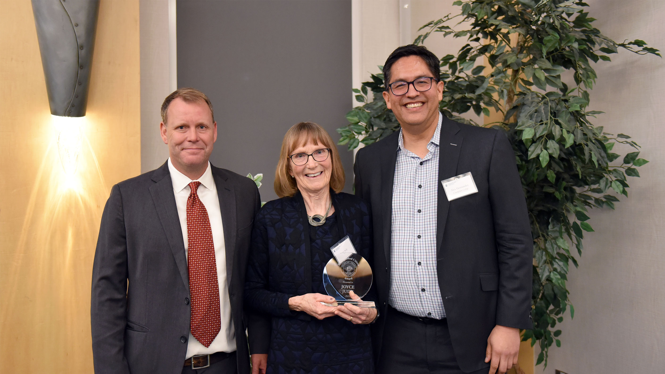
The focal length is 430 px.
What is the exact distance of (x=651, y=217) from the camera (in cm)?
213

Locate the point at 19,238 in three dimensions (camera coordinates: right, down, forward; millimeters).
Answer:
(-1565, 259, 2146)

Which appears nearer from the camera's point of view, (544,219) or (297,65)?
(544,219)

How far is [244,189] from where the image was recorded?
1.85 metres

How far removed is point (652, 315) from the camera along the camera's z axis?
2.13 meters

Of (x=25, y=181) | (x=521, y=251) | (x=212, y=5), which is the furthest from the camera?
(x=212, y=5)

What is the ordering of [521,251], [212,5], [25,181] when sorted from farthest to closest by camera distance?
[212,5] → [25,181] → [521,251]

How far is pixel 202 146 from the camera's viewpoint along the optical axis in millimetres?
1667

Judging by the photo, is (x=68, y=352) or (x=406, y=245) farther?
(x=68, y=352)

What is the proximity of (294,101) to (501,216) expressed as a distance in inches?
85.9

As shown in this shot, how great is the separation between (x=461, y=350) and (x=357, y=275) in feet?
1.67

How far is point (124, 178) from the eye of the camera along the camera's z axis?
2445mm

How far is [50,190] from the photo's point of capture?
88.0 inches

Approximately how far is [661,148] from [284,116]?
2.43 metres

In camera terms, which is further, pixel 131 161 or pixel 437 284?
pixel 131 161

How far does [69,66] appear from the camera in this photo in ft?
7.08

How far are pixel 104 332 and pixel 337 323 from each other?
2.72 feet

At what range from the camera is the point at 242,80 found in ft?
10.9

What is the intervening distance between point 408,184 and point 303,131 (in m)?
0.50

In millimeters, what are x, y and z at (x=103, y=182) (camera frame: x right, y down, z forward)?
(-1277, -23, 2387)

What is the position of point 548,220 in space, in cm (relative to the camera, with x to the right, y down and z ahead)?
(114, 18, 226)

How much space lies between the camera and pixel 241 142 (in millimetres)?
3316

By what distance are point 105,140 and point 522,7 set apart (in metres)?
2.35
